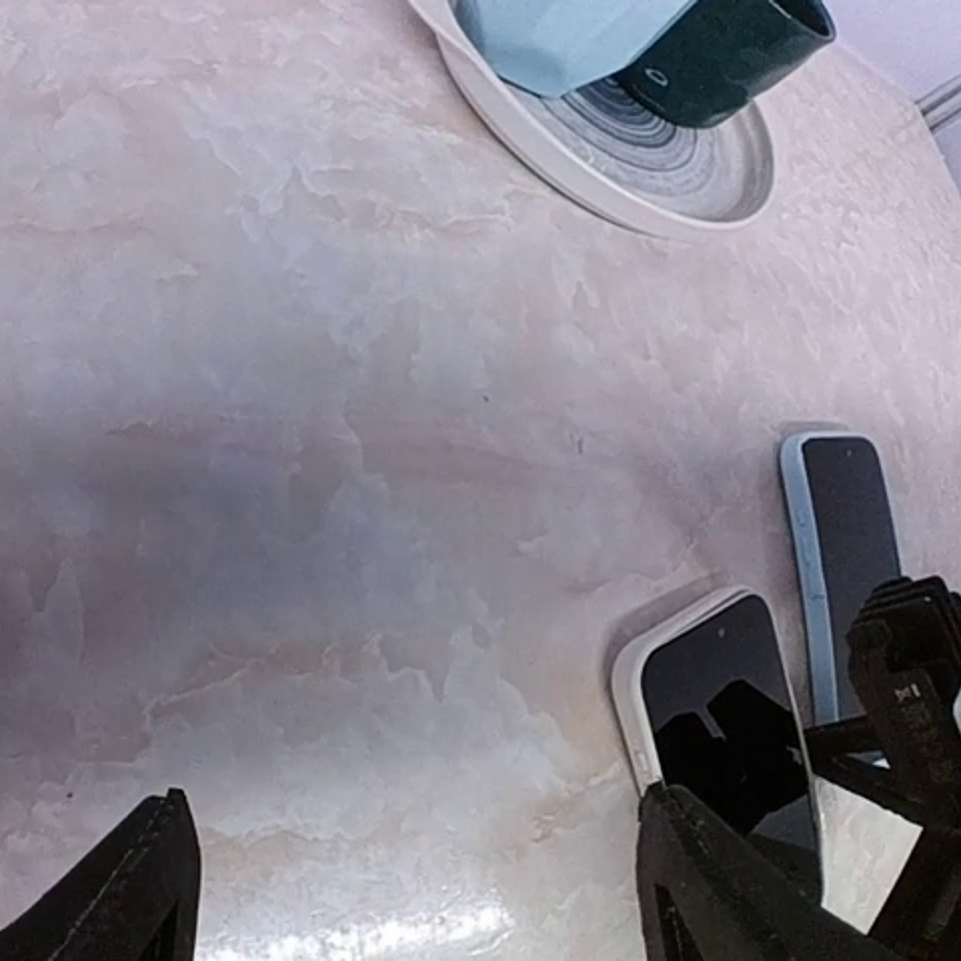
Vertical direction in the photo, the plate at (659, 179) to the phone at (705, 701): down.
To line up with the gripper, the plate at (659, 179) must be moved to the left in this image.
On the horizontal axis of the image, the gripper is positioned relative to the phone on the left.
